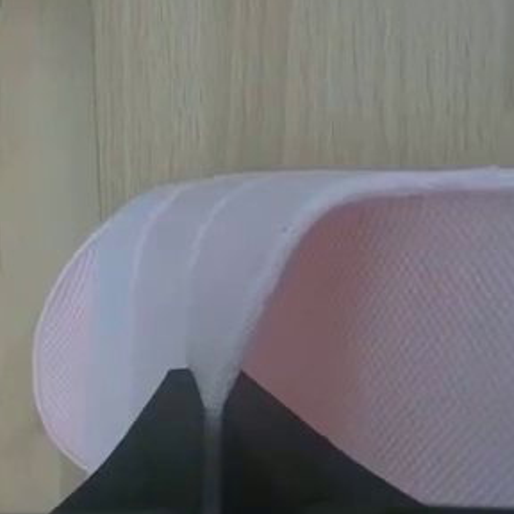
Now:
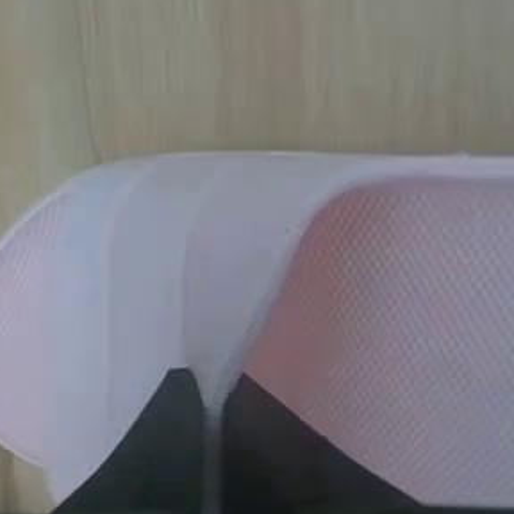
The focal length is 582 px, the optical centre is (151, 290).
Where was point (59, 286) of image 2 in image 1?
[67, 345]
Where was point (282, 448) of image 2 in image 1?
on the gripper
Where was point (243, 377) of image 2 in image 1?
on the gripper
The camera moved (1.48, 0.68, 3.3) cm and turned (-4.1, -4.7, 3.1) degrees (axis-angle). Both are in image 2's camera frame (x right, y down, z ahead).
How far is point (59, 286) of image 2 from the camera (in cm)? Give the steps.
In image 1: (67, 345)
Lens distortion: small
With the camera's turn undone = (67, 345) rotated by (4.1, 4.7, -3.1) degrees = (117, 306)
Disparity in x = 117 - 59 = 58 px
Pixels from centre = 117 - 151 = -34 px
Depth = (focal length · move right - pixels from centre · move ahead) / disparity = (582 · 1.48 - (-34) · 3.3) / 58 = (861.36 - (-112.2)) / 58 = 973.56 / 58 = 16.8 cm
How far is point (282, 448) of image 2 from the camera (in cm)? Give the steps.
In image 1: it moves with the camera, so can't triangulate
Estimated depth ≈ 7.3 cm
